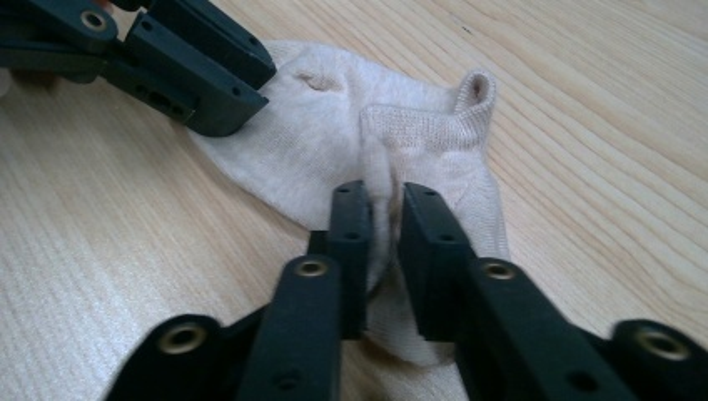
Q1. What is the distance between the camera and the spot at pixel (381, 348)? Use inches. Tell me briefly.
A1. Roughly 3.5 in.

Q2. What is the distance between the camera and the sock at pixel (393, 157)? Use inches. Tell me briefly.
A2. Roughly 4.1 in.

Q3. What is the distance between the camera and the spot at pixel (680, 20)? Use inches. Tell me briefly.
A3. Roughly 8.0 in.

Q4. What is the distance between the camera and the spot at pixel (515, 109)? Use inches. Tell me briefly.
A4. Roughly 6.0 in.

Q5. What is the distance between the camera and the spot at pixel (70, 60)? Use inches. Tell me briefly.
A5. Roughly 3.3 in.

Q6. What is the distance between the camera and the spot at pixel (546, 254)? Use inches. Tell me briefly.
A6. Roughly 4.7 in.

